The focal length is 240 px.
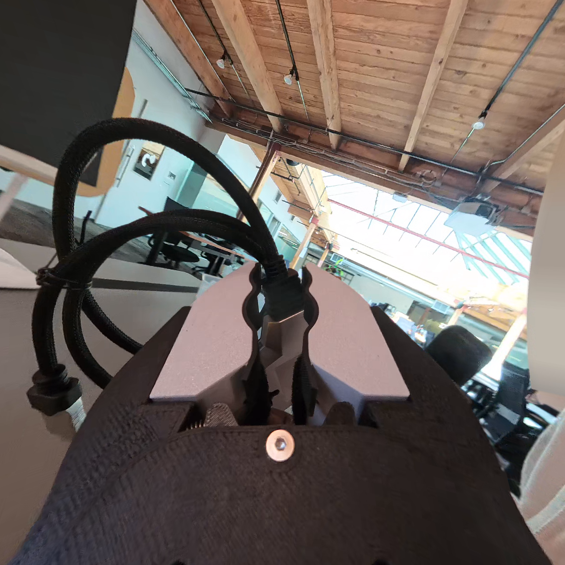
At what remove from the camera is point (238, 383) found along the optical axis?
0.068 meters

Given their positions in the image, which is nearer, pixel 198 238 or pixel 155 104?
pixel 198 238

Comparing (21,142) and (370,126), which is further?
(370,126)

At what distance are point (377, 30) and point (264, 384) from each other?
11.941ft

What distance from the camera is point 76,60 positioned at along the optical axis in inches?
13.01

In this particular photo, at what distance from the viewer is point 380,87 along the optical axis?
3040 mm

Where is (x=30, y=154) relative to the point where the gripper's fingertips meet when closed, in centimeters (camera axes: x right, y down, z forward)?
(-32.2, -15.5, 16.0)

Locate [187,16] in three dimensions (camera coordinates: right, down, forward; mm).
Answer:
(-1377, -3855, 3440)

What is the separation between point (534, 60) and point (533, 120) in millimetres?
700

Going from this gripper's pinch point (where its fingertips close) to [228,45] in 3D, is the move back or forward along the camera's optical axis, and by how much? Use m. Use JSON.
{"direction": "forward", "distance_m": 3.410}

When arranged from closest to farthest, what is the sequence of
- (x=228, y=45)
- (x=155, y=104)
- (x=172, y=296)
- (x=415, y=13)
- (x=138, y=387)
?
(x=138, y=387), (x=172, y=296), (x=415, y=13), (x=228, y=45), (x=155, y=104)

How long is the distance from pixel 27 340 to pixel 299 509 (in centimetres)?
33.8

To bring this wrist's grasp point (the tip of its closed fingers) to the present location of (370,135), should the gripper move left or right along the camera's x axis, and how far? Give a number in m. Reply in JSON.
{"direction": "right", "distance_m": 1.465}

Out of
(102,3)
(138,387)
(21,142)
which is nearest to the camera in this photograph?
(138,387)

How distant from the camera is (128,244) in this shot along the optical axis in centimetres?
405.8

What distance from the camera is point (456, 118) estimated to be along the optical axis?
293.9 centimetres

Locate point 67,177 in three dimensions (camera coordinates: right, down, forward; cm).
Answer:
(-8.9, -4.4, 9.9)

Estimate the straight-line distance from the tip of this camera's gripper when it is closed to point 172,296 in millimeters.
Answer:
520

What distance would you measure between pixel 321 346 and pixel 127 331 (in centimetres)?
36.6

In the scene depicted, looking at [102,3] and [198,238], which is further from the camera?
[198,238]

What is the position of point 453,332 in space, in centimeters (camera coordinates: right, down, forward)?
(17.3, 5.0, 23.9)

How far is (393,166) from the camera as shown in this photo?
4.174m

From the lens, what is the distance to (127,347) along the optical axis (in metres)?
0.142

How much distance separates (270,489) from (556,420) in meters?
0.360

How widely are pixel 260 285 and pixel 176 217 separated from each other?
0.166 feet

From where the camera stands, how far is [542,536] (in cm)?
16.7

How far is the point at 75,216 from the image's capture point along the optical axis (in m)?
4.052
